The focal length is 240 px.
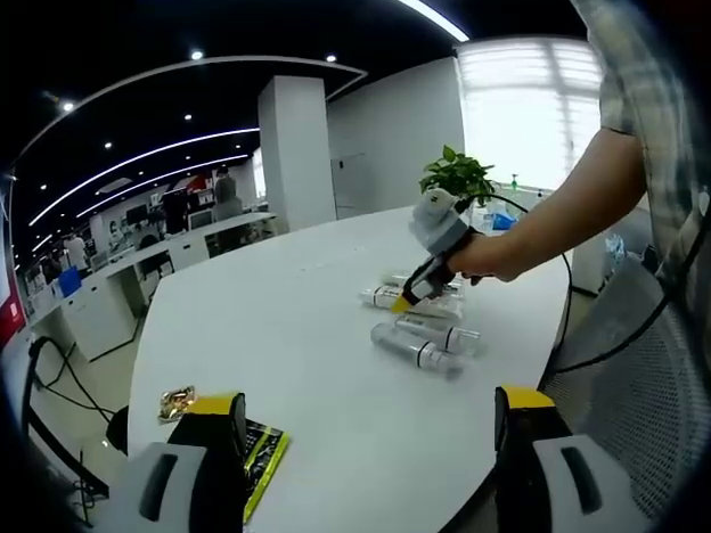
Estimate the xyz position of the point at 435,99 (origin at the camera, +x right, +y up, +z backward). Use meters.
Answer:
(0.896, 1.970, -2.198)

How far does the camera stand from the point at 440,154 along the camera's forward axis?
7.951ft

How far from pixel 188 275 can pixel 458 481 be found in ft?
3.300

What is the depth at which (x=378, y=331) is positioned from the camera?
320mm

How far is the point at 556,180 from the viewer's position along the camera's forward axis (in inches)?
61.56

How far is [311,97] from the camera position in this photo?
243.5cm

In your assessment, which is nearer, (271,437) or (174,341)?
(271,437)

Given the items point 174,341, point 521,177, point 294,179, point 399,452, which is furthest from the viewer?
point 294,179

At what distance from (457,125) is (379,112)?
3.833 ft

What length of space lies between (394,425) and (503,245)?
0.789ft

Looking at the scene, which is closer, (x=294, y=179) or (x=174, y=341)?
(x=174, y=341)

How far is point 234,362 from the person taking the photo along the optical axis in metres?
0.314

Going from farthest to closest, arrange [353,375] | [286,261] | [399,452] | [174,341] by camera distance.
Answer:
1. [286,261]
2. [174,341]
3. [353,375]
4. [399,452]

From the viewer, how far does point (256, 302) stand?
498mm

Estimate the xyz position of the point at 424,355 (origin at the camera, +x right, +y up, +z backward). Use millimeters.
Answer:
(82, -106, -266)

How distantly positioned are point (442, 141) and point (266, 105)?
7.224 ft

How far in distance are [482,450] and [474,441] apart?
0.54 inches

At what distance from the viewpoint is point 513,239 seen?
0.246m

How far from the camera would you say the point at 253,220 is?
227.8 centimetres

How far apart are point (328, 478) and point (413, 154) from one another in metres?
3.062

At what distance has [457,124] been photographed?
7.026 ft

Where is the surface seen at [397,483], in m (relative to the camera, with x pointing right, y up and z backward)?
(0.033, -0.183, -0.140)

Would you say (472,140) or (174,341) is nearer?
(174,341)
